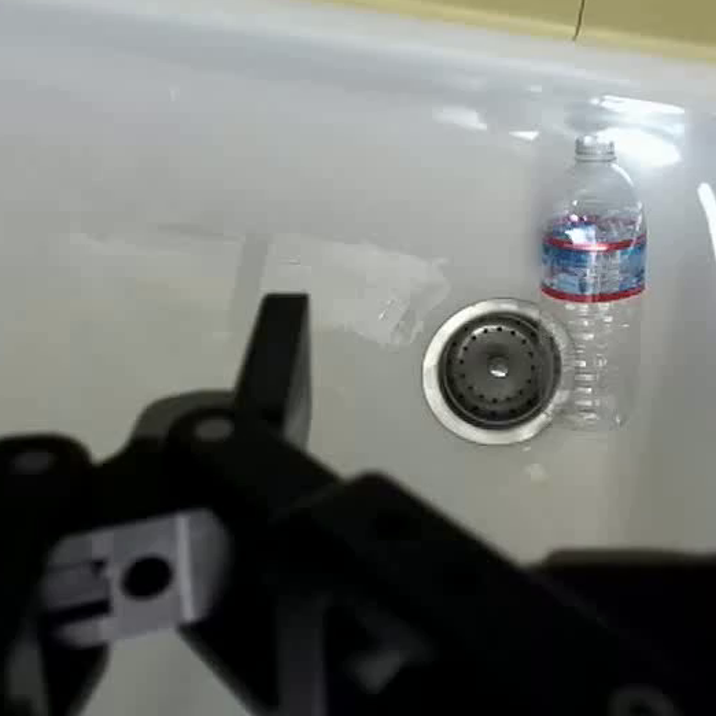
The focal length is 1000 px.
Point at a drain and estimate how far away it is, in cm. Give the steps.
Location: (495, 347)
Edges: (493, 299), (493, 443)
Size in the image = 443 - 299 = 144 px
True size ≈ 11.0 cm
Distance from the camera = focal length · true size / size in the image = 1000 · 11.0 / 144 = 76.4 cm
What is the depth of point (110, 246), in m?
0.688
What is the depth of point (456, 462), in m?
0.742
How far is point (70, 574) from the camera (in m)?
0.102
